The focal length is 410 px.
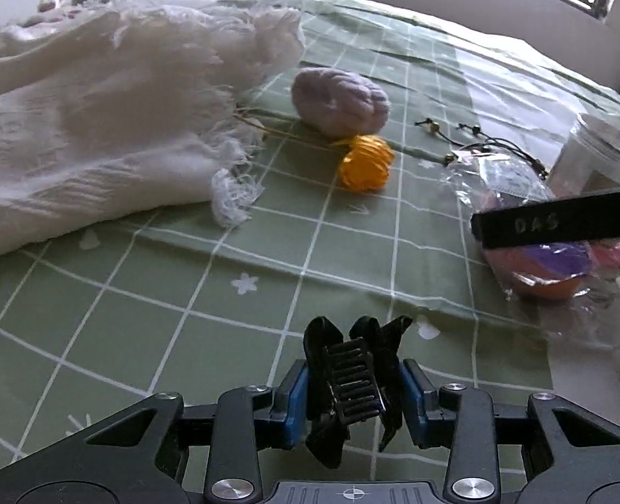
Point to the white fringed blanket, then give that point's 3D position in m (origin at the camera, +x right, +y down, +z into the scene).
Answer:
[77,118], at (-0.154, -0.088, 0.227)

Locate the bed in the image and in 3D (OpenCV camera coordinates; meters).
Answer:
(132, 304), at (-0.090, 0.025, 0.191)

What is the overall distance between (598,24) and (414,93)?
6.496ft

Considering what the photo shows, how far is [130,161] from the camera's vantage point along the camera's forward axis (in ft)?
0.750

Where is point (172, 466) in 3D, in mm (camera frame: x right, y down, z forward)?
(-30, 45, 75)

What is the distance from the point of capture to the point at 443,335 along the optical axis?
203mm

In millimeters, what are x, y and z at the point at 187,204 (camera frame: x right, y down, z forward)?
(-77, -30, 248)

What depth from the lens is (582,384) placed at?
188 millimetres

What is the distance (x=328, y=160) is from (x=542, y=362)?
21.3cm

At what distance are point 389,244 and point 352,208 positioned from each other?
0.129 ft

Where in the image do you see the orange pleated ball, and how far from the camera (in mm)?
(366, 163), 282 mm

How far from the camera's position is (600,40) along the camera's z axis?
1.543m

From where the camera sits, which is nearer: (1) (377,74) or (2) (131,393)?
(2) (131,393)

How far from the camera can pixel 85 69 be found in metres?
0.241

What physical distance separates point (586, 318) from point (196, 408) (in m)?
0.254

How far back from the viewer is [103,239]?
0.715ft

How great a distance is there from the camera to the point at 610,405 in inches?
6.95

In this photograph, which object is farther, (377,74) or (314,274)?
(377,74)

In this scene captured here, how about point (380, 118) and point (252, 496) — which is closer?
point (252, 496)

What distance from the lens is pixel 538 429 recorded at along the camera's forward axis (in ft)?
0.235
